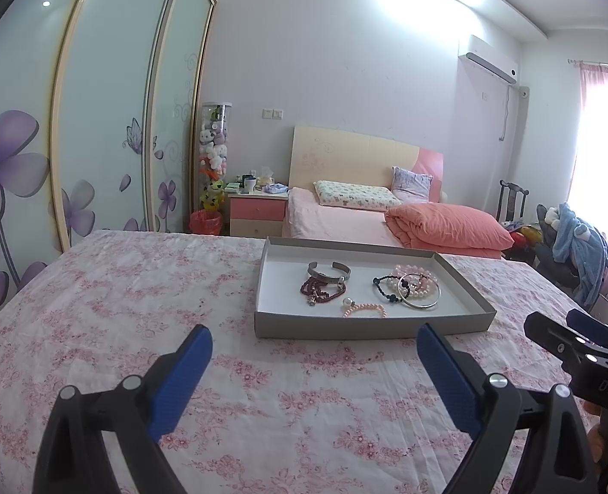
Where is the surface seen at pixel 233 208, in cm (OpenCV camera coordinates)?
(-56.0, -30.7, 201.5)

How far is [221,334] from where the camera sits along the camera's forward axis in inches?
10.61

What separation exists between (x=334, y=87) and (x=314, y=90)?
0.183 metres

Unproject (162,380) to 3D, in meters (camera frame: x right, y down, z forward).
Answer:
(-0.046, 0.042, 0.069)

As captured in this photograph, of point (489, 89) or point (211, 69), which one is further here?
point (489, 89)

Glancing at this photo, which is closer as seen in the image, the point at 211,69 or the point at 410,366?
the point at 410,366

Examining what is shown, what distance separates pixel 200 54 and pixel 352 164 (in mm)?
1715

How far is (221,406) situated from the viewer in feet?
0.612

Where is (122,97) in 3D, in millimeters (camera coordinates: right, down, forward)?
(-896, -739, 903)

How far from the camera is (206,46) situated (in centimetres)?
171.5

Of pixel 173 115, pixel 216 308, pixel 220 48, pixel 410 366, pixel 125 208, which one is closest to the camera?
pixel 410 366

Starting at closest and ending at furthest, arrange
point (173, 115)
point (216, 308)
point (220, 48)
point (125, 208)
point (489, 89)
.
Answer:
point (216, 308) < point (125, 208) < point (173, 115) < point (220, 48) < point (489, 89)

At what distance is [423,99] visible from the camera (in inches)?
82.48

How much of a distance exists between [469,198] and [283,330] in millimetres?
3061

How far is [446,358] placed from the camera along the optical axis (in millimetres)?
82

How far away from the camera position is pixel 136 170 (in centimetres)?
122.4

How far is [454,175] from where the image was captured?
2.442 metres

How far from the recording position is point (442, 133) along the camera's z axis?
224.5 centimetres

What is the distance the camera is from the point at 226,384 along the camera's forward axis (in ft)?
0.689

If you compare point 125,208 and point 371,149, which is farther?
point 371,149

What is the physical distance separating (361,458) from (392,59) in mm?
2734

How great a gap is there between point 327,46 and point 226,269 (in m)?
2.352

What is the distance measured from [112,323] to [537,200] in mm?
3275
